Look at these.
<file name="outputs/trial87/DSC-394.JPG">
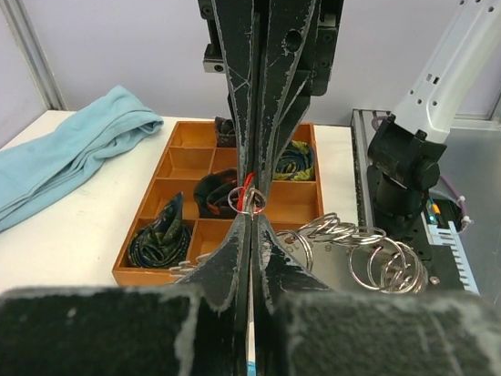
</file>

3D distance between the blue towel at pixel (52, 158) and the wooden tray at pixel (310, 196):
0.447 m
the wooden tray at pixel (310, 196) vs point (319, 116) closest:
the wooden tray at pixel (310, 196)
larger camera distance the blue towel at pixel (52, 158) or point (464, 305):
the blue towel at pixel (52, 158)
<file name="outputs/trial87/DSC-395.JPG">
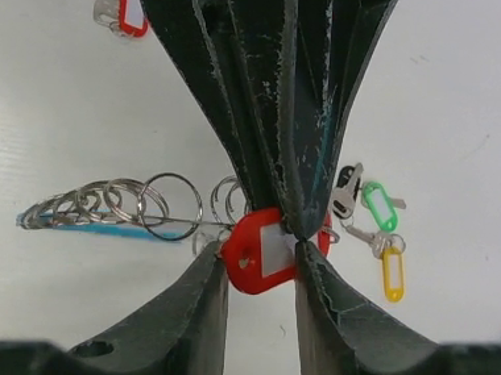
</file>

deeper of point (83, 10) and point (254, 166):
point (83, 10)
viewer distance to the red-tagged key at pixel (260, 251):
0.143 m
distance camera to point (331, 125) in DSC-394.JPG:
0.818 m
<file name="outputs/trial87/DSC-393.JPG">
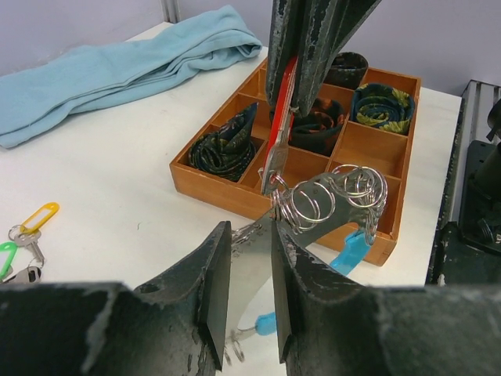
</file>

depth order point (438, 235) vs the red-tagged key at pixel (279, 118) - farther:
point (438, 235)
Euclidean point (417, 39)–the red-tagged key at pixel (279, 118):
0.619 m
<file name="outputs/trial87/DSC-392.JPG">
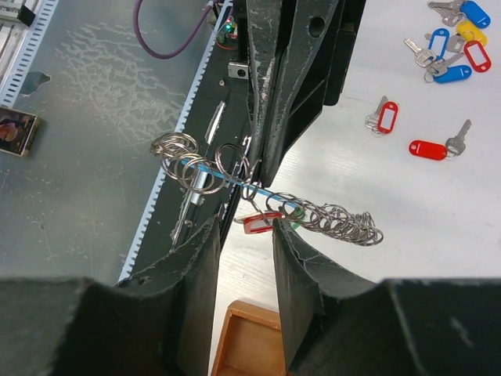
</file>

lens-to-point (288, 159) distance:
0.455 m
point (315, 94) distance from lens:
0.179 m
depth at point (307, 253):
0.099 m
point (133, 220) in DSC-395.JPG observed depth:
0.357 m
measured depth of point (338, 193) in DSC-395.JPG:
0.435 m
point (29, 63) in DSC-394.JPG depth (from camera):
0.802 m
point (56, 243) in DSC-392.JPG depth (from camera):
0.504 m
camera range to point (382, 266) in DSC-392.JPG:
0.407 m
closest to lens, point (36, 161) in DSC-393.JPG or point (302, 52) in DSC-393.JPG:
point (302, 52) in DSC-393.JPG
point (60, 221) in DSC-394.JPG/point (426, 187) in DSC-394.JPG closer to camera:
point (426, 187) in DSC-394.JPG
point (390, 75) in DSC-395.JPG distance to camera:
0.492 m
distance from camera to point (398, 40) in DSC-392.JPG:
0.452 m
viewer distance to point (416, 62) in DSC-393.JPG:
0.610 m
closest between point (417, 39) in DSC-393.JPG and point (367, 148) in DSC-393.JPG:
point (367, 148) in DSC-393.JPG
